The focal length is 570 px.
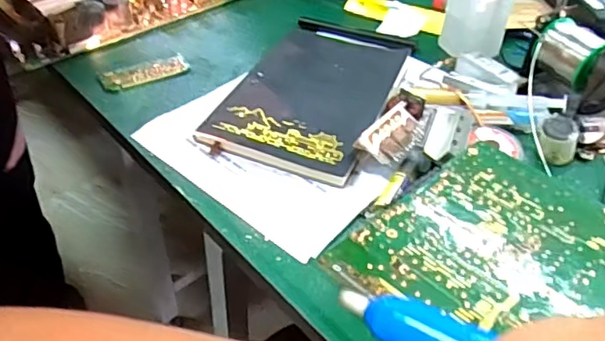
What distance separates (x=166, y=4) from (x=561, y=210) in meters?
0.494

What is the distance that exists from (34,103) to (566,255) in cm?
184.7

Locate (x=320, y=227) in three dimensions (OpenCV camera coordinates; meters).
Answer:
(0.014, 0.044, 0.448)

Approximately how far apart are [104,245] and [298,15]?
95.4 cm

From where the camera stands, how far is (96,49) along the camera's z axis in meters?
0.633

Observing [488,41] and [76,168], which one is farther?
[76,168]

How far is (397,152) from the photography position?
47.8cm

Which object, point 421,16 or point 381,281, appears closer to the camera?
point 381,281

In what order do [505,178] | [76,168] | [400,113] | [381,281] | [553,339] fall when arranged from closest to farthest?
[553,339]
[381,281]
[505,178]
[400,113]
[76,168]

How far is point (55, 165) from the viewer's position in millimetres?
1632

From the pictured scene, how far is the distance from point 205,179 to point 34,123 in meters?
1.535

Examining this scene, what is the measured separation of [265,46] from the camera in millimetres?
648

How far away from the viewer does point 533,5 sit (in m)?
0.738

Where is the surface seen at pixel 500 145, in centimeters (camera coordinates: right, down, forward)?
(17.9, -2.3, 51.8)

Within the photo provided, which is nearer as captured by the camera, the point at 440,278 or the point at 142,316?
the point at 440,278

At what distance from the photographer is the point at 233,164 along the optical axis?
0.498 m

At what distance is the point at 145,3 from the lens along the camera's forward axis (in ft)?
2.291

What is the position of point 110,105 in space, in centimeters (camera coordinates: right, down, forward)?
(-18.5, -6.2, 55.3)

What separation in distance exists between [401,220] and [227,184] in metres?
0.155

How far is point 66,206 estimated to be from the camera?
58.77 inches

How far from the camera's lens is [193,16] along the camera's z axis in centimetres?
70.1

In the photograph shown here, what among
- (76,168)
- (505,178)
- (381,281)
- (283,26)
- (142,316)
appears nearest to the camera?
(381,281)

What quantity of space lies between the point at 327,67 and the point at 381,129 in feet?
0.448
